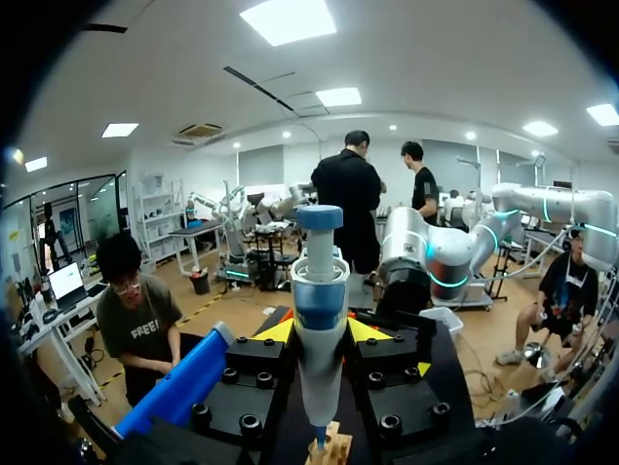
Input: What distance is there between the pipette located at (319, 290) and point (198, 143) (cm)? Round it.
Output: It comes to 534 cm.
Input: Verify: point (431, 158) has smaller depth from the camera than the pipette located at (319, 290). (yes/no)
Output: No.
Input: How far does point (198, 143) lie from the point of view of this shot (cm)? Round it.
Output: Maybe 414 cm.
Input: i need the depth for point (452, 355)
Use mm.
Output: Close to 443 mm.
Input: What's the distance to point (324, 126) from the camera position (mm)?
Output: 3913 mm from the camera.
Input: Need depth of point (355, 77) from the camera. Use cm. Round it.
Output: Roughly 197 cm.
